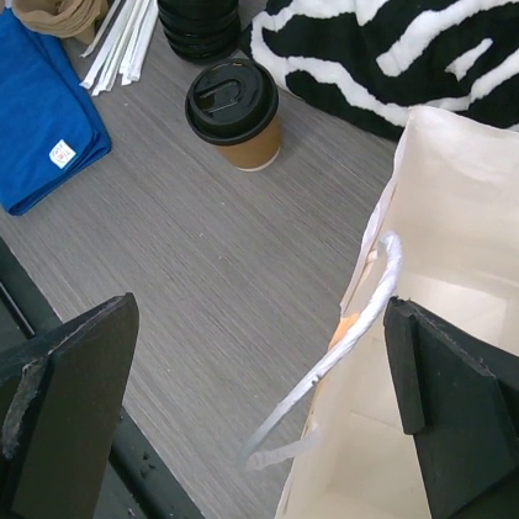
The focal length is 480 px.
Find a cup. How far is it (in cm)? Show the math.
Position in the image: (232, 105)
Opposite edges: (188, 118), (276, 113)
Apparent size = √((276 - 188)² + (118 - 113)²) = 88 px
Real size ≈ 8.3 cm
Distance = focal length × real size / apparent size = 480 × 8.3 / 88 = 45.3 cm
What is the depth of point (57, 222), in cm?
55.9
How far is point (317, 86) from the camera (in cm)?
50.8
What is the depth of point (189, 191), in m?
0.535
